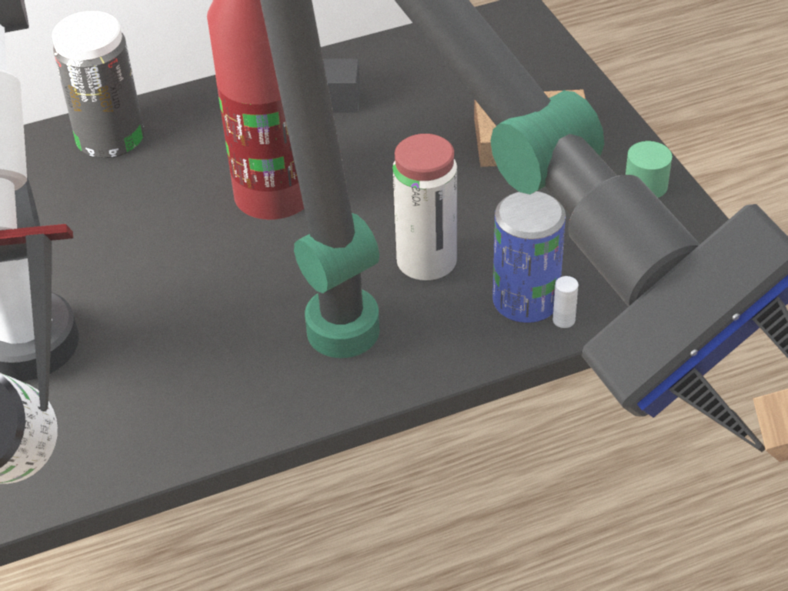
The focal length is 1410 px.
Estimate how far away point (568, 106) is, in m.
0.98
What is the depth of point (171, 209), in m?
1.52
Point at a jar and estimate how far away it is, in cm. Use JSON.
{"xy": [425, 206], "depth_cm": 135.2}
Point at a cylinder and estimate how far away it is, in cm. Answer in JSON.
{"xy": [565, 302], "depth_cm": 135.3}
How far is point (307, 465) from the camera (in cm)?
216.0
